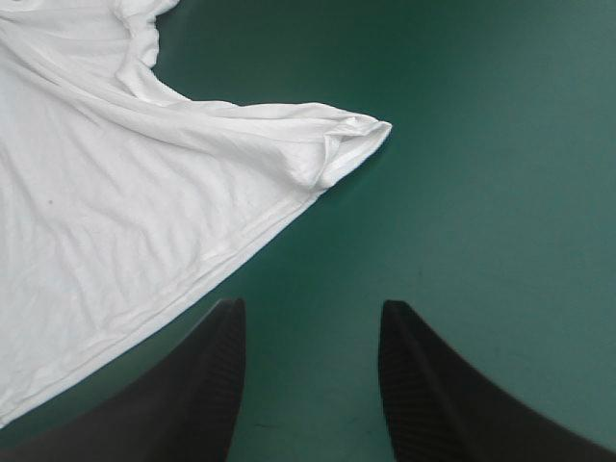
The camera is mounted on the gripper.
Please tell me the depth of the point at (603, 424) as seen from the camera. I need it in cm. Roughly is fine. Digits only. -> 31
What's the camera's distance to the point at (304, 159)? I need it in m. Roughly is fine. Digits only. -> 0.40
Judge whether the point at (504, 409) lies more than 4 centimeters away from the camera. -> Yes.
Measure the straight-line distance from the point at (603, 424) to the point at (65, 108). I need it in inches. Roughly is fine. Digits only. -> 21
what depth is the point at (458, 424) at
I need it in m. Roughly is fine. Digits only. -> 0.07
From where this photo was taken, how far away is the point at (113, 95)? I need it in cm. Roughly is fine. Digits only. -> 48
